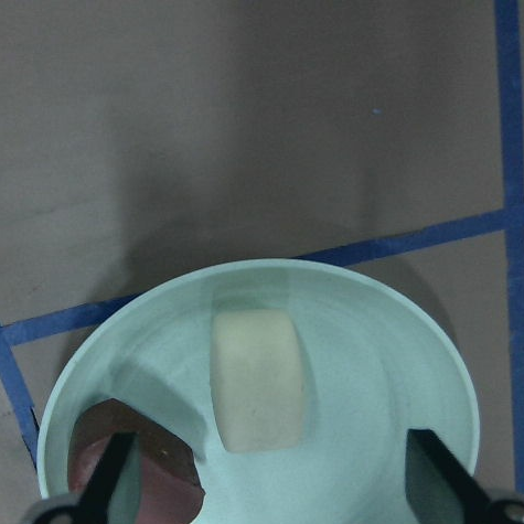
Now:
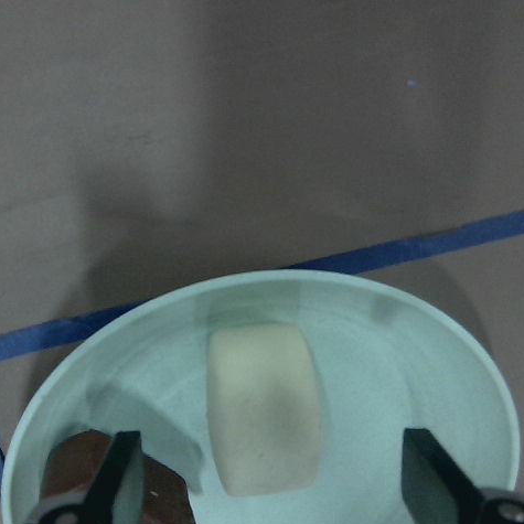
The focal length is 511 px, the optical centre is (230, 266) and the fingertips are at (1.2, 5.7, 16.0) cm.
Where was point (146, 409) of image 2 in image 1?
[158, 383]
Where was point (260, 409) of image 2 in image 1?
[254, 379]
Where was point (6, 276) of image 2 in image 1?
[47, 266]
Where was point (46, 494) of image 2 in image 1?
[74, 452]
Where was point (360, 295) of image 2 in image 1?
[339, 284]
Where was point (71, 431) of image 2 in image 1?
[95, 400]
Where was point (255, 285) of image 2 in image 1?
[250, 271]
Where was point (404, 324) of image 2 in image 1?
[378, 312]
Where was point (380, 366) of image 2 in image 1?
[358, 348]
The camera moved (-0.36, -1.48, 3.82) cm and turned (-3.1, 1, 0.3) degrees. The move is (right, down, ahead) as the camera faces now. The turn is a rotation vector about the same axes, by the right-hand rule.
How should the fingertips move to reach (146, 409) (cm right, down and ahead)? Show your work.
In image 1: (158, 383)
Lens distortion: small
With the camera's turn undone = (158, 383) rotated by (3.1, -1, -0.3) degrees = (150, 355)
Parallax in y = 355 − 409 = -54 px
Pixels from centre = 355 − 266 = 89 px
Depth = (focal length × move down − pixels from centre × move ahead) ÷ parallax = (511 × (-1.48) − 89 × 3.82) ÷ (-54) = (-756.28 − 339.98) ÷ (-54) = -1096.26 ÷ (-54) = 20.3 cm
Right of the camera = (x − centre x) × depth ÷ focal length = (146 − 230) × 20.3 ÷ 511 = -3.3 cm
Down from the camera = (y − centre y) × depth ÷ focal length = (409 − 266) × 20.3 ÷ 511 = 5.7 cm
Offset = (right, down, depth) − fingertips = (-3.3, 5.7, 20.3) − (1.2, 5.7, 16.0) = (-4.5, 0.0, 4.3) cm
Between the fingers? no
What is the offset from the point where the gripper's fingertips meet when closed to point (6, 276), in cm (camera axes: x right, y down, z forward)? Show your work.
In image 1: (47, 266)
Lens distortion: small
With the camera's turn undone = (47, 266) rotated by (3.1, -1, -0.3) degrees = (37, 239)
Parallax in y = 239 − 276 = -37 px
Pixels from centre = 239 − 266 = -27 px
Depth = (focal length × move down − pixels from centre × move ahead) ÷ parallax = (511 × (-1.48) − (-27) × 3.82) ÷ (-37) = (-756.28 − (-103.14)) ÷ (-37) = -653.14 ÷ (-37) = 17.7 cm
Right of the camera = (x − centre x) × depth ÷ focal length = (6 − 230) × 17.7 ÷ 511 = -7.8 cm
Down from the camera = (y − centre y) × depth ÷ focal length = (276 − 266) × 17.7 ÷ 511 = 0.3 cm
Offset = (right, down, depth) − fingertips = (-7.8, 0.3, 17.7) − (1.2, 5.7, 16.0) = (-9.0, -5.4, 1.7) cm
Between the fingers? no
